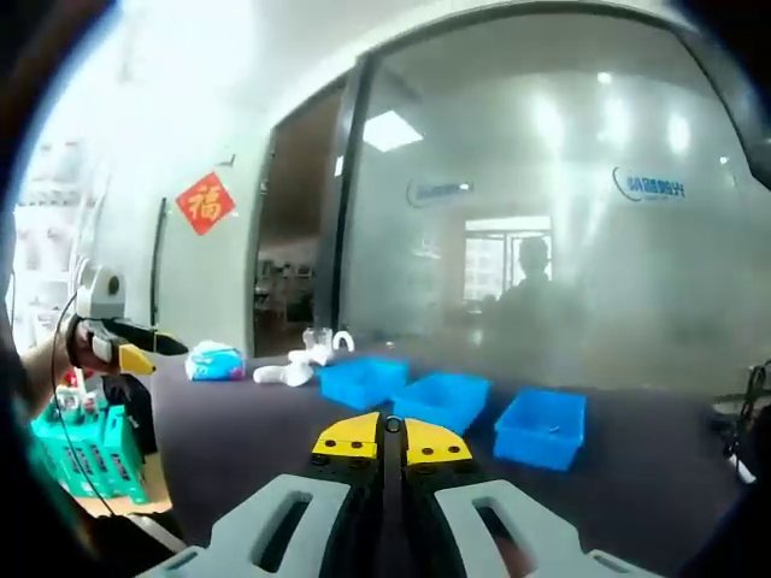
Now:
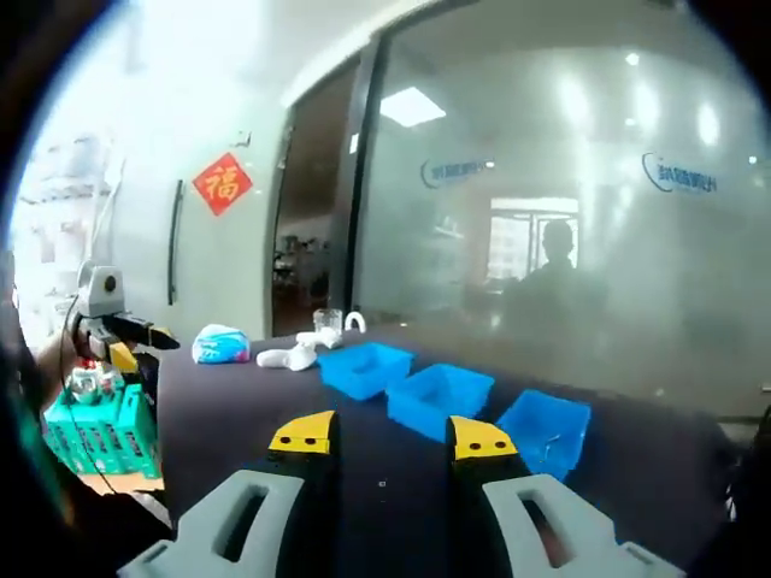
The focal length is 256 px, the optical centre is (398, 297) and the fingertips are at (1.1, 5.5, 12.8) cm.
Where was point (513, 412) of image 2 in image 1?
[513, 409]
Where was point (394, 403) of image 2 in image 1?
[401, 409]
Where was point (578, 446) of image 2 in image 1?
[579, 433]
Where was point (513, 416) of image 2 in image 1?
[514, 412]
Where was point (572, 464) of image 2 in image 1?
[576, 448]
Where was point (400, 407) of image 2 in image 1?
[409, 411]
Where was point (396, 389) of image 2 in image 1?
[400, 396]
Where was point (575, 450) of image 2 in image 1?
[576, 437]
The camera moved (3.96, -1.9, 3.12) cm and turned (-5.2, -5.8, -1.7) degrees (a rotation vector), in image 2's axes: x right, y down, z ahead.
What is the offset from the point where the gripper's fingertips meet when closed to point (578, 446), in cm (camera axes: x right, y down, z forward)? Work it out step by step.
In image 1: (579, 433)
Lens distortion: too large to triangulate
Depth by eye ≈ 20.5 cm
Right of the camera ≈ 21.0 cm
Down from the camera ≈ 17.3 cm
Offset = (right, down, depth) - fingertips = (21.0, 17.3, 20.5) - (1.1, 5.5, 12.8) = (19.9, 11.8, 7.7) cm
If I closed now, would that point be between the fingertips? no
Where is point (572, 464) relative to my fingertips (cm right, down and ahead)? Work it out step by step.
In image 1: (576, 448)
Lens distortion: too large to triangulate
Depth by eye ≈ 18.0 cm
Right of the camera ≈ 18.5 cm
Down from the camera ≈ 17.7 cm
Offset = (right, down, depth) - fingertips = (18.5, 17.7, 18.0) - (1.1, 5.5, 12.8) = (17.4, 12.2, 5.2) cm
If I closed now, would that point be between the fingertips? no
